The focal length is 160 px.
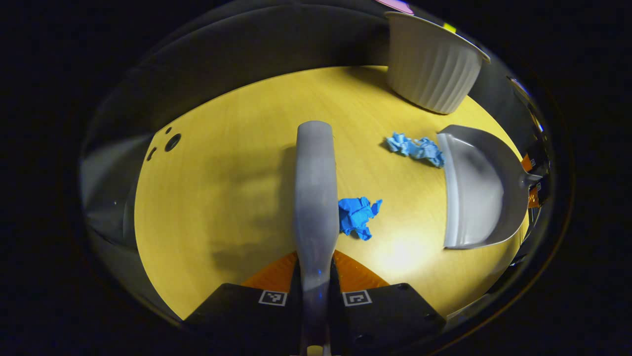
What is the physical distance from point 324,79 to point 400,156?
263 mm

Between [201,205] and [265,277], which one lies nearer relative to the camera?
[265,277]

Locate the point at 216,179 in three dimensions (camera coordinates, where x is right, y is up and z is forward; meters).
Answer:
(-0.137, 0.002, 0.186)

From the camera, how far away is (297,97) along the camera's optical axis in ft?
0.844

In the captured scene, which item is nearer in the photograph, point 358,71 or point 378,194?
point 378,194

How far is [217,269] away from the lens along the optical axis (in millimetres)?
130

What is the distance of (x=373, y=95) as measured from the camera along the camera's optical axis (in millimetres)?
251

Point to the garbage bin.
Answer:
(430,66)

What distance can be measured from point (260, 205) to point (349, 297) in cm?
13.7

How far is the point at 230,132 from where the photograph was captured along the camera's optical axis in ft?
0.740

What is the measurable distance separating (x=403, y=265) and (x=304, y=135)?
181mm

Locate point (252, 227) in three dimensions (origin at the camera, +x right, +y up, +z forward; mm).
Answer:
(-69, -58, 155)

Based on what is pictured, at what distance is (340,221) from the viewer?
13.4cm

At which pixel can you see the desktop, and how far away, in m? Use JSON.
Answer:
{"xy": [222, 197], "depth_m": 0.173}

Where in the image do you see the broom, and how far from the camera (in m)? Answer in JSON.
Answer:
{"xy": [316, 193], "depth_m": 0.116}

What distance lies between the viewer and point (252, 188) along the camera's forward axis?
176 millimetres

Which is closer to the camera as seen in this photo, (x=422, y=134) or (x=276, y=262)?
(x=276, y=262)

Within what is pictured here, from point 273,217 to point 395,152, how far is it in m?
0.176

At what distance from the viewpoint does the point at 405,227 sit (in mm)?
142

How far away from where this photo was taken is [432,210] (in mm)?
147
